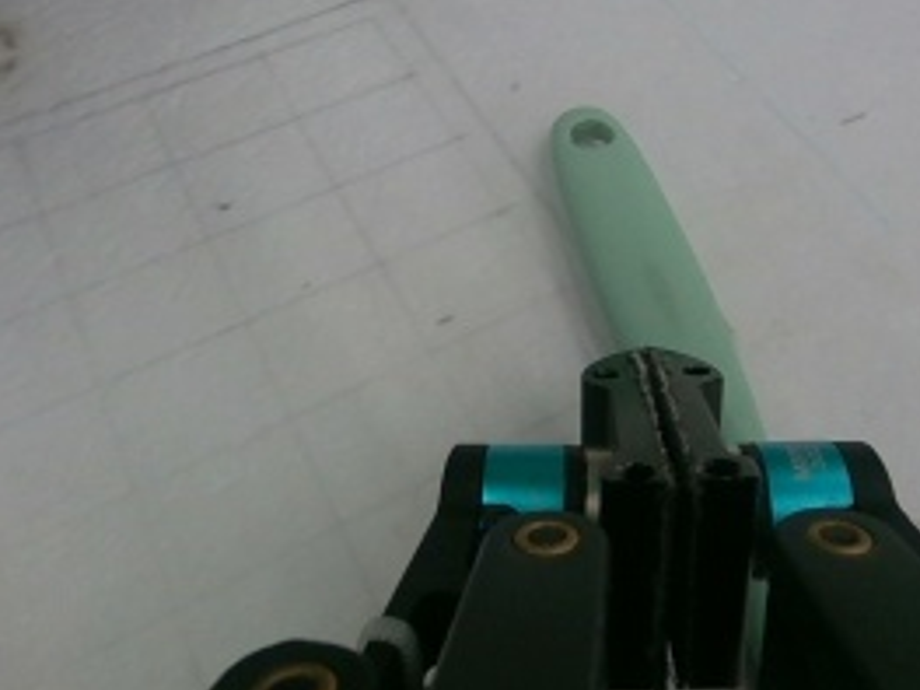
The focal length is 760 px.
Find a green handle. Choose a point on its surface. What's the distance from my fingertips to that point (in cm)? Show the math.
Where the fingertips would meet: at (625, 432), depth ≈ 11.2 cm
Green handle: at (655, 295), depth ≈ 12.1 cm
Forward = object depth - fingertip depth = 12.1 - 11.2 = 0.9 cm
Right of the fingertips ≈ 0.5 cm
Down from the fingertips ≈ -2.1 cm
Straight-line distance = √(forward² + right² + down²) = √(0.9² + 0.5² + (-2.1)²) = 2.3 cm
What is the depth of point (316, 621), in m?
0.100
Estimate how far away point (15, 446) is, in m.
0.111
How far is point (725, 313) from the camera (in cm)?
12.4
